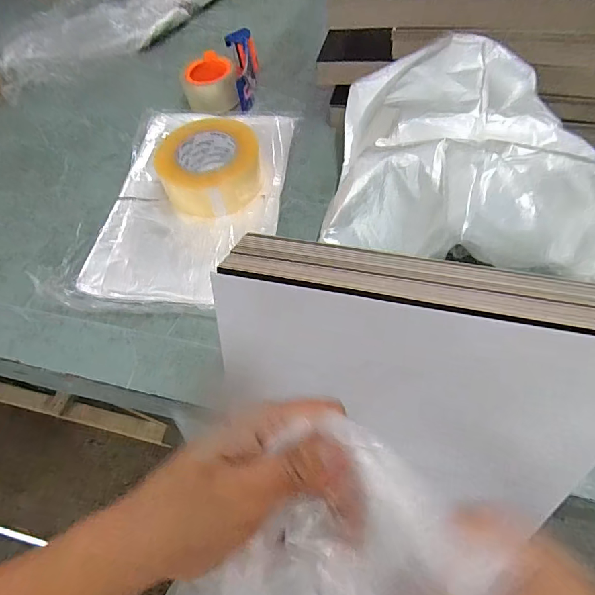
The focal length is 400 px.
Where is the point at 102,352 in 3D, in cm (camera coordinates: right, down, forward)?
(-21.8, 6.1, 44.9)

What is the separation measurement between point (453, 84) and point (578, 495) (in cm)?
40.3

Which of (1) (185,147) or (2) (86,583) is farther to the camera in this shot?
(1) (185,147)

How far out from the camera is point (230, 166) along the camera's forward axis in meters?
0.511

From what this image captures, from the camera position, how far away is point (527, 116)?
0.403m

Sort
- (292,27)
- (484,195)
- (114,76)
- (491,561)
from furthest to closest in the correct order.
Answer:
(292,27)
(114,76)
(484,195)
(491,561)

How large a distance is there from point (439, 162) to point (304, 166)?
26.0cm

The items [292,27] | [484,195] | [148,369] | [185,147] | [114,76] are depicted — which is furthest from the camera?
[292,27]

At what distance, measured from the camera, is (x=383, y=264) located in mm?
293

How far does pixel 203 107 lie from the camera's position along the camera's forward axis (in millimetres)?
663

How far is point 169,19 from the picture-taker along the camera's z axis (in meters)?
0.795

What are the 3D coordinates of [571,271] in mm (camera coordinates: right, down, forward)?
(281, -26, 411)

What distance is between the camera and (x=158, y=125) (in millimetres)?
619

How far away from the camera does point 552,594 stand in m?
0.153

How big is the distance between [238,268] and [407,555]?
0.170 meters

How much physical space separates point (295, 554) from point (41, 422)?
5.087 ft

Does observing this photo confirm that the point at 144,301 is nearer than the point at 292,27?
Yes

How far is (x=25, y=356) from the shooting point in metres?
0.462

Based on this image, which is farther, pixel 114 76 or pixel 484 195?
pixel 114 76

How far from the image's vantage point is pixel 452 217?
356mm

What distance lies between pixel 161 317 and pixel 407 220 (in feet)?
0.960

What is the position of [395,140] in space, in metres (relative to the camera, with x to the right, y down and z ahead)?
(0.106, -0.171, 0.437)

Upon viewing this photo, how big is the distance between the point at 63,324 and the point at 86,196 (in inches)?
8.72
